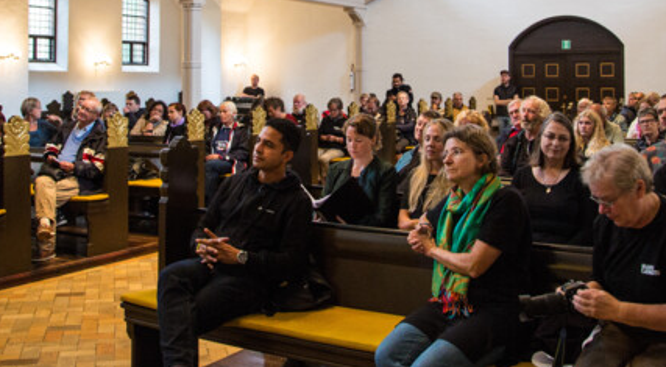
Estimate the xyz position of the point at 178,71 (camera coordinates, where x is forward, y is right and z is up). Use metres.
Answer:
(18.22, -3.59, 2.61)

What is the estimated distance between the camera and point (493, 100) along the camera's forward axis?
52.1 feet

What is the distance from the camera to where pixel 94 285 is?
20.3ft

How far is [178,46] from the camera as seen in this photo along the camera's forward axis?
18213 millimetres

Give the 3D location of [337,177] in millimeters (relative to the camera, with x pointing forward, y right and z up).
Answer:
(4502, 25, 37)

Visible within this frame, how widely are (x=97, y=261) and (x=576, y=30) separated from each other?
11.5 metres

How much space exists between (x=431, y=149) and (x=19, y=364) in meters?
2.57

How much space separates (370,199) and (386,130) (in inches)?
278

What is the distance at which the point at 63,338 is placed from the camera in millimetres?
4914

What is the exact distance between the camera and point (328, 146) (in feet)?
36.3

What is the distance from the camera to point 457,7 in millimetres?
16197

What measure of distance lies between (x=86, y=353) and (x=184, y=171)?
1.30 meters

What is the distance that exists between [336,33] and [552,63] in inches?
199

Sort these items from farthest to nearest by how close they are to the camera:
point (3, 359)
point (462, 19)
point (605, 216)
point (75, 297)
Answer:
1. point (462, 19)
2. point (75, 297)
3. point (3, 359)
4. point (605, 216)

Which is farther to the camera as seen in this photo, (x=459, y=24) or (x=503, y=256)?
(x=459, y=24)

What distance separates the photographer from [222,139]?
8.64 m

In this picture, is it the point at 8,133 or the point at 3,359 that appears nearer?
the point at 3,359

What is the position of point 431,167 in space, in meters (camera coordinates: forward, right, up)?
(4.20, 0.52, 0.08)

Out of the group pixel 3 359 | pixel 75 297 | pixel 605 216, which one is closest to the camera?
pixel 605 216

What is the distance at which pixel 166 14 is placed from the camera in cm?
1776

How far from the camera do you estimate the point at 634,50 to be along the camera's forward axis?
586 inches

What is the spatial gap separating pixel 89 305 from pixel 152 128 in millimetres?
4734

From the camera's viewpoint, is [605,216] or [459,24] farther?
[459,24]
